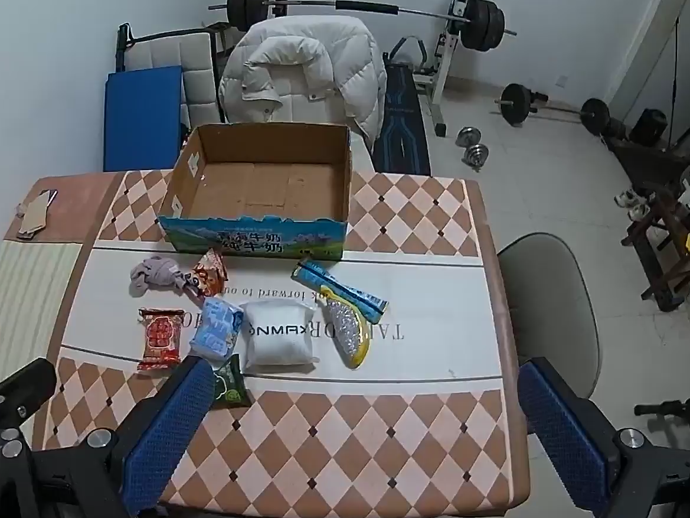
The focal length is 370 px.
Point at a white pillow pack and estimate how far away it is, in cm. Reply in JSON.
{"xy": [277, 335], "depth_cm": 51.7}
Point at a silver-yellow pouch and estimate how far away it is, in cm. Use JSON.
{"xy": [348, 335], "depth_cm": 55.7}
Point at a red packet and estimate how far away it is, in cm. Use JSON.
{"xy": [160, 339], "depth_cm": 50.8}
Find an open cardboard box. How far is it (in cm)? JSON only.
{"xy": [257, 191], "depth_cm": 72.2}
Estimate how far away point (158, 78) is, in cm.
100.7
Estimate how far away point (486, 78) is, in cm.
228.1
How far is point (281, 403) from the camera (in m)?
0.51
